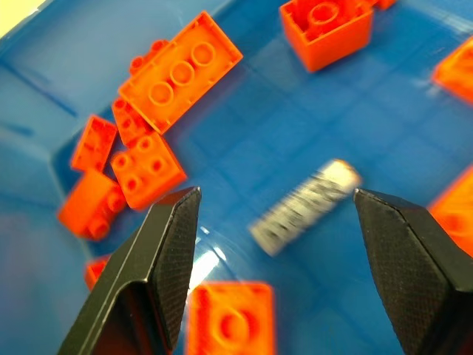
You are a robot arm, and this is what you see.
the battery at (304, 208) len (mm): 53
